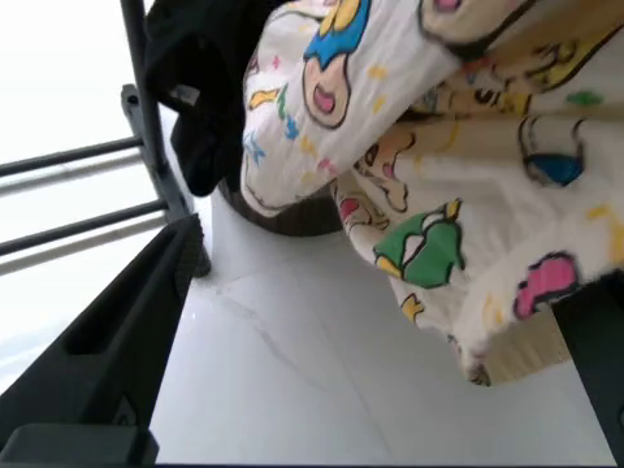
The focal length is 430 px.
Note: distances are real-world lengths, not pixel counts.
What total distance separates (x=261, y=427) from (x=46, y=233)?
1.388 feet

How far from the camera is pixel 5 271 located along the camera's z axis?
2.027 feet

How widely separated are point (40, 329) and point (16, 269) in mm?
104

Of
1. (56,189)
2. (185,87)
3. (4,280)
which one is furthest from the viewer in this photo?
(56,189)

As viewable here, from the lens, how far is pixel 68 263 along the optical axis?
2.107ft

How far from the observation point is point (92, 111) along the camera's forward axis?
2.630 ft

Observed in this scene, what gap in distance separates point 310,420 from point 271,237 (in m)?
0.301

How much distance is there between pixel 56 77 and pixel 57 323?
1.653 ft

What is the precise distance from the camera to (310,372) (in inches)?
24.70

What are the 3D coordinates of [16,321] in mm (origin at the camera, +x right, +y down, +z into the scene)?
(-403, 120, 585)

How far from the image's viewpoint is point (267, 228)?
732mm

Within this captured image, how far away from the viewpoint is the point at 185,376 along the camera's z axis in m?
0.590

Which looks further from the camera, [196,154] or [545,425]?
[545,425]

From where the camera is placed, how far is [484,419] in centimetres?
64.2

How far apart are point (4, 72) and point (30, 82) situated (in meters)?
0.050

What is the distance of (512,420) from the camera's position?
65.0 centimetres

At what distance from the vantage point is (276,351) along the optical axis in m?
0.633

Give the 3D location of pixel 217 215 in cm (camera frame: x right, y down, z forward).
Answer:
(-16.2, -3.2, 73.6)

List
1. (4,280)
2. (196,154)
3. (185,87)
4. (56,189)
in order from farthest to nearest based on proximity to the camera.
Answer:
(56,189), (4,280), (196,154), (185,87)

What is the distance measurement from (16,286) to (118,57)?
1.708 feet

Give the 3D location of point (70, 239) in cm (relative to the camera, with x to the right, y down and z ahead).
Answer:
(-37.1, 0.9, 66.0)

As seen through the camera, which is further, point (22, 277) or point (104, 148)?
point (104, 148)

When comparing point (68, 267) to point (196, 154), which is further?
point (68, 267)
